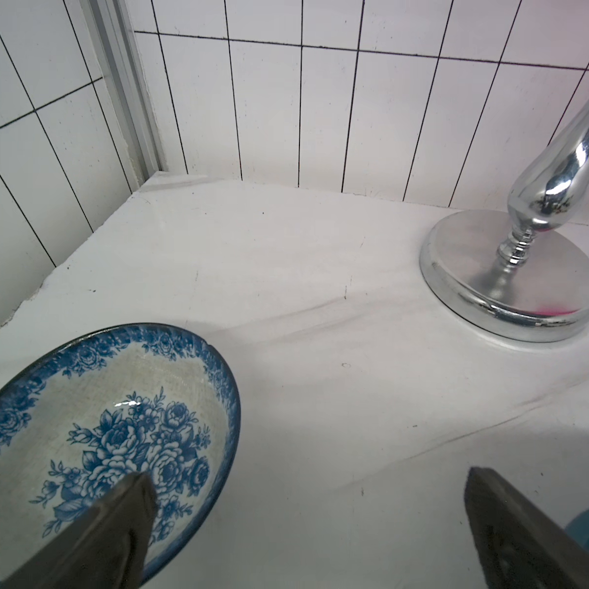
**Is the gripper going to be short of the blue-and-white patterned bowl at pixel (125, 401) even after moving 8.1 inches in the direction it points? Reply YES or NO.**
NO

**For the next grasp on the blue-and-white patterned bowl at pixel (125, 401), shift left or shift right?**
The side of the gripper that the blue-and-white patterned bowl at pixel (125, 401) is on is the left.

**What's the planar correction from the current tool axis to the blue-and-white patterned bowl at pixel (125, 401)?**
To center the blue-and-white patterned bowl at pixel (125, 401) on the tool axis, the gripper moves 4.2 inches to the left and 2.3 inches down.

